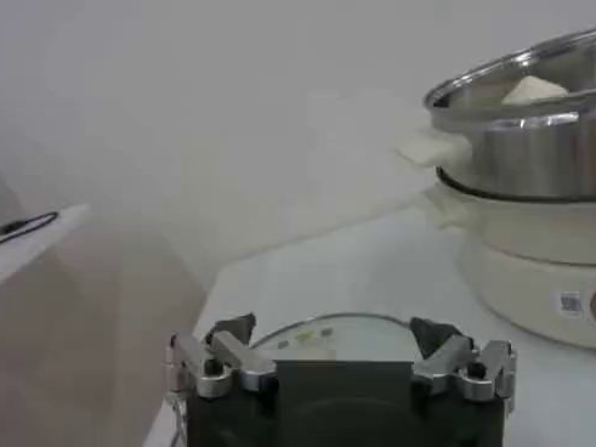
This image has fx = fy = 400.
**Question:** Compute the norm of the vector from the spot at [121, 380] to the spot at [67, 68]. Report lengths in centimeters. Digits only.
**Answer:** 67.6

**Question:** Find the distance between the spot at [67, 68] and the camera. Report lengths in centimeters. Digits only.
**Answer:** 67.2

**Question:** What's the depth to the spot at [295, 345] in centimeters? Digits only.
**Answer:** 45.6

